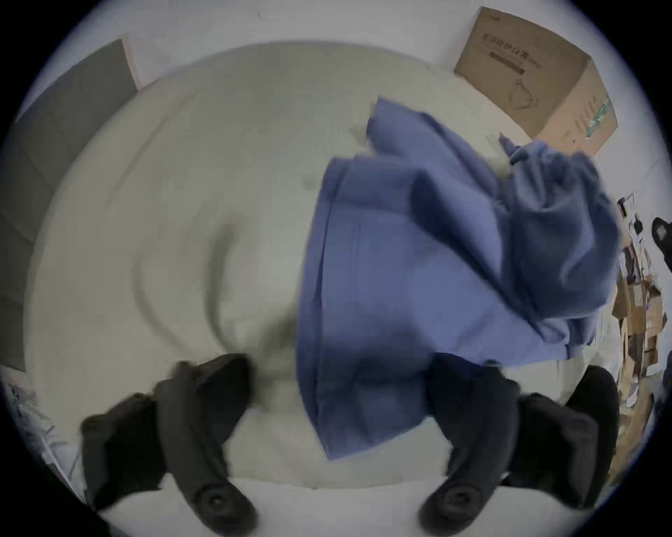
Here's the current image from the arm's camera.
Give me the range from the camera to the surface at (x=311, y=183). About 130 mm.
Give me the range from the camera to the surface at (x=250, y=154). About 132 mm.
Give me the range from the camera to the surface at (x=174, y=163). About 125 mm.
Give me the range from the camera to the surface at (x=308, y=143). About 144 mm.
